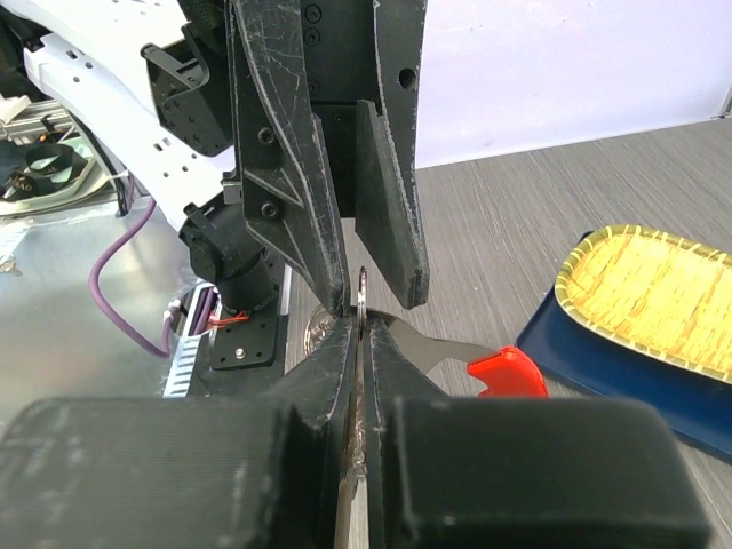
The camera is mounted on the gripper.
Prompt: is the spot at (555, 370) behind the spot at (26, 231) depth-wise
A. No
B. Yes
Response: A. No

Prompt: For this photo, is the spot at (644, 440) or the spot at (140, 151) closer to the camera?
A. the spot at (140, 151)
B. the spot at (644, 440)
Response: B. the spot at (644, 440)

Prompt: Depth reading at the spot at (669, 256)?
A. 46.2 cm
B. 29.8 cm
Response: A. 46.2 cm

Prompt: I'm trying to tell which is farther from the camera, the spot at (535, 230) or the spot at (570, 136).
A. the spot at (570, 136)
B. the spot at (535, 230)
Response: A. the spot at (570, 136)

